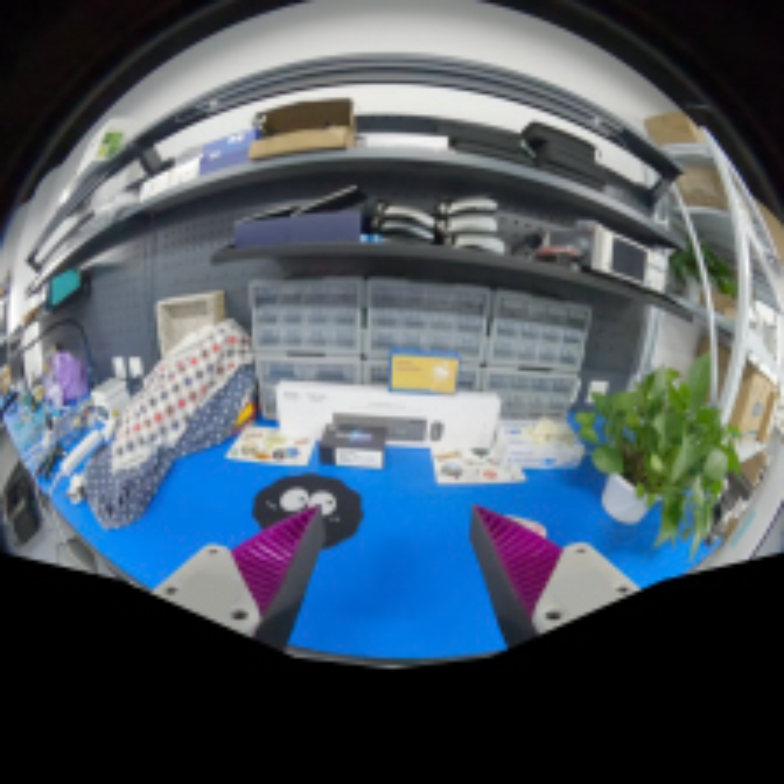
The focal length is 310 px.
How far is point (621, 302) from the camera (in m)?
0.776
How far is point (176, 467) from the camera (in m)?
0.585
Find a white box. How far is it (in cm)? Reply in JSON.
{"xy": [470, 421], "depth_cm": 71.6}
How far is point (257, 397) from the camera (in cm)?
81.4
